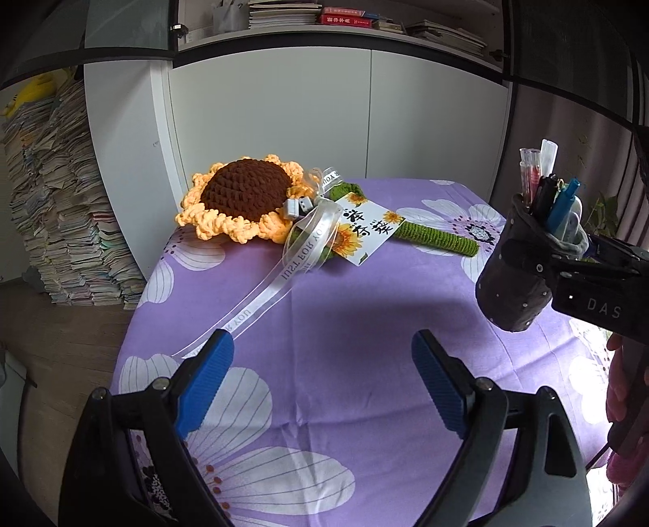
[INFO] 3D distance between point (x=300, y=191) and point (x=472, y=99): 691 mm
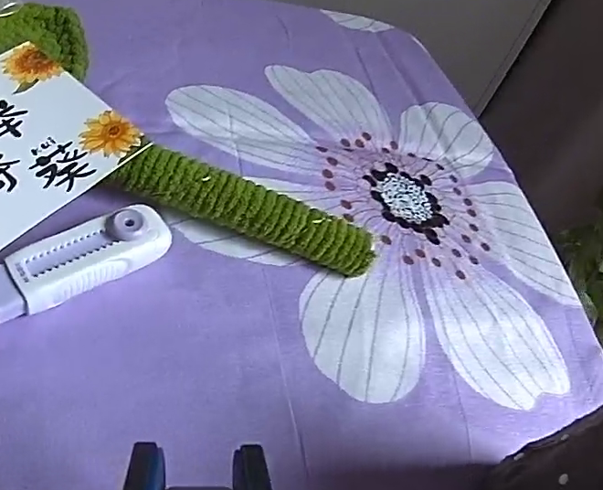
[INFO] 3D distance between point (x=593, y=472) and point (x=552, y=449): 30 mm
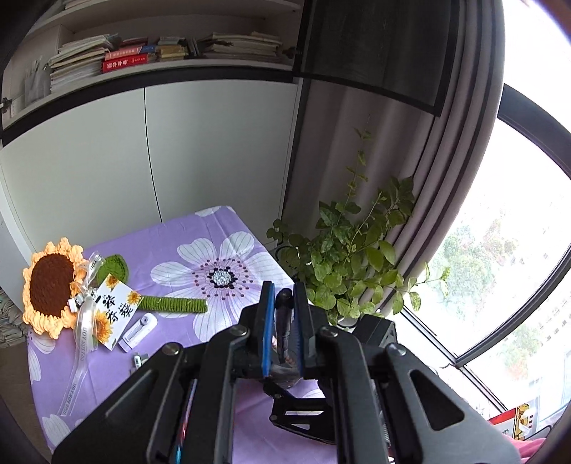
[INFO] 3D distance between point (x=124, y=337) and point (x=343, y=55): 861 mm
